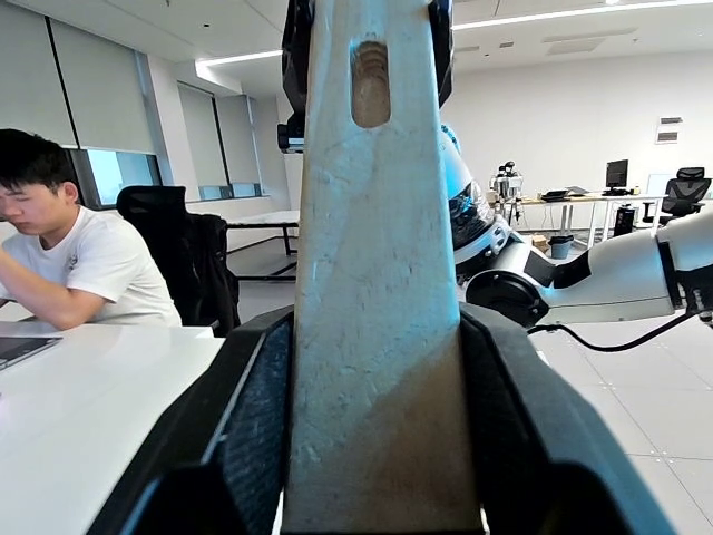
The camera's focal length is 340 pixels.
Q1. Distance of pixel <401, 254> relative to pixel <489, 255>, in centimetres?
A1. 26.6 centimeters

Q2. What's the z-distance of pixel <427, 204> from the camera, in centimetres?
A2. 8.5 centimeters

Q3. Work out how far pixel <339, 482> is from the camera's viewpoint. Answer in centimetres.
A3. 6.7 centimeters

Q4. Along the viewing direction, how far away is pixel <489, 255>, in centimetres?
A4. 32.4 centimeters

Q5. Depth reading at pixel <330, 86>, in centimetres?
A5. 9.5 centimeters

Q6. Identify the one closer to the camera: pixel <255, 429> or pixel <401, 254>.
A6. pixel <255, 429>

